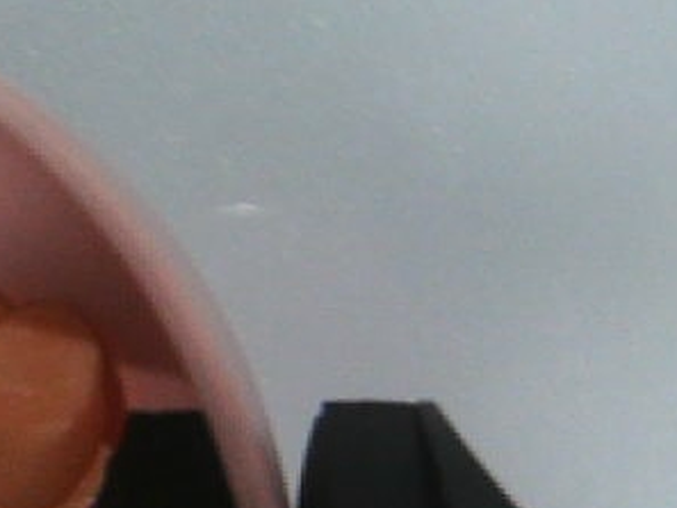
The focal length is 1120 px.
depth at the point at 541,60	23.4cm
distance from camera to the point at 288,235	23.6cm
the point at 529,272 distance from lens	23.1cm
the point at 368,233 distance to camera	23.4cm
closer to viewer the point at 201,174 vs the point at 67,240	The point at 67,240
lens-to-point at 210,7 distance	24.3cm
